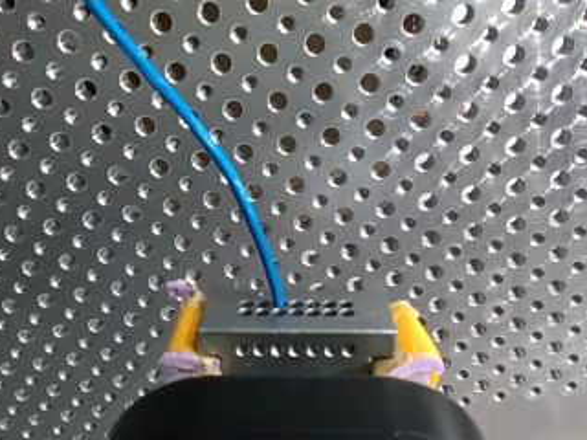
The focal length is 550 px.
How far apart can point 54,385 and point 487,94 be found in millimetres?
278

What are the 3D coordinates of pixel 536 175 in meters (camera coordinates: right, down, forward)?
(0.111, -0.021, 0.256)

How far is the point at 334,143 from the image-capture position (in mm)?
250

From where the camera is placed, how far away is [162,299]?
0.943 ft

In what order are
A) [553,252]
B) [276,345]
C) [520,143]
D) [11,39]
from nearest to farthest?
1. [276,345]
2. [11,39]
3. [520,143]
4. [553,252]

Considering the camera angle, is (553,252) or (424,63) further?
(553,252)

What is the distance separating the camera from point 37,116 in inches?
9.63

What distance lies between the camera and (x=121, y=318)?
0.293 m

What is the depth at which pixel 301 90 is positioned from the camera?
0.784 ft

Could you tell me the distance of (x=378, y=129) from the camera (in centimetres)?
24.9

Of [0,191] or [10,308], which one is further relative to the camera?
[10,308]

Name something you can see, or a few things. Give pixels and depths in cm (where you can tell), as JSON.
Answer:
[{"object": "blue cable", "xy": [211, 145]}, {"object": "perforated table", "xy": [494, 138], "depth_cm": 24.8}, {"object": "black connector", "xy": [294, 336], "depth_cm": 13.4}]

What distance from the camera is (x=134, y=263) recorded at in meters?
0.277

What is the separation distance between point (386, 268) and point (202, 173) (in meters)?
0.102

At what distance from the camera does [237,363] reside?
13.9 cm

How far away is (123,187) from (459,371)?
20.7 centimetres

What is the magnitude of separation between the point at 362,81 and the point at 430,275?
0.106 m

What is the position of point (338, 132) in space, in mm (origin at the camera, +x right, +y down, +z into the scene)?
(20, -39, 250)
